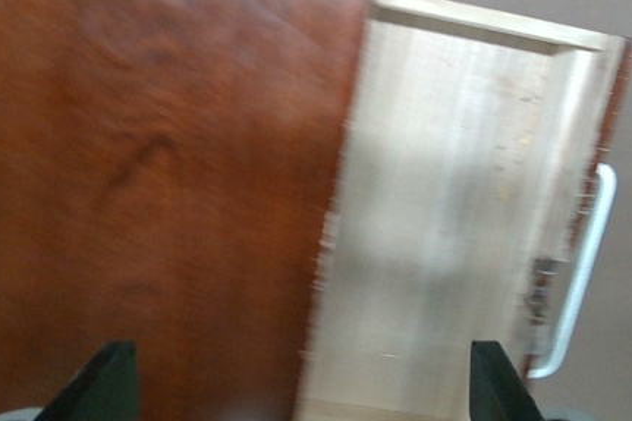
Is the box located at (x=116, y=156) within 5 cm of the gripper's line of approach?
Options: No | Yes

No

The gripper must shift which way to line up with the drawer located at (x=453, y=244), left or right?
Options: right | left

right

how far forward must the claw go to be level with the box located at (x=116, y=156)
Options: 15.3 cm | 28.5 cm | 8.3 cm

15.3 cm

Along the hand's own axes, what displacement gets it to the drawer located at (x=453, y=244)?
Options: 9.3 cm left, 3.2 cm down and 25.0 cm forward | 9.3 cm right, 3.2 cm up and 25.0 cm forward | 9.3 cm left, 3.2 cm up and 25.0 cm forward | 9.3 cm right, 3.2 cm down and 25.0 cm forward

9.3 cm right, 3.2 cm down and 25.0 cm forward

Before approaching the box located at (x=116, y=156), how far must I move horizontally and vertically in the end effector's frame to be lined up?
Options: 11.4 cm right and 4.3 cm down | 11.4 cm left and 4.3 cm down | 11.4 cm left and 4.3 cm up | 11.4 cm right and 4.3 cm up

11.4 cm left and 4.3 cm up

